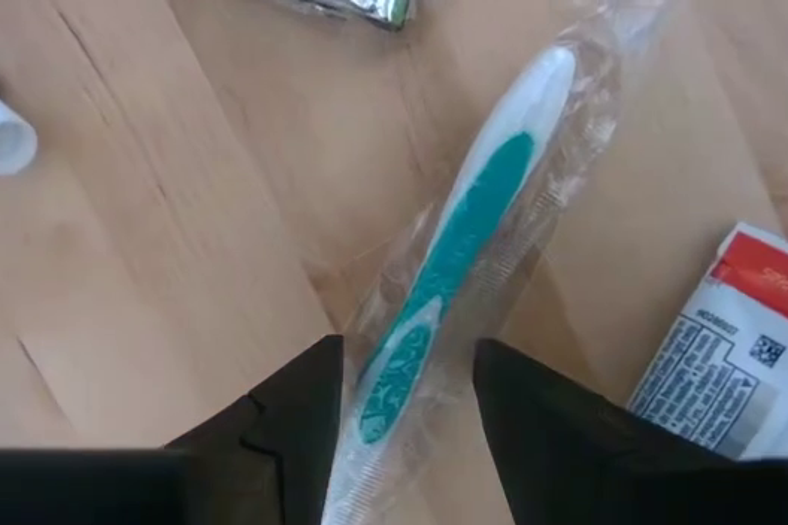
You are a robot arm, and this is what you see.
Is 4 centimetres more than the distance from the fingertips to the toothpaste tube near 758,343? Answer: no
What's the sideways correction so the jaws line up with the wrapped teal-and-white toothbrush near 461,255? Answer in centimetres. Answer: 0.6 centimetres right
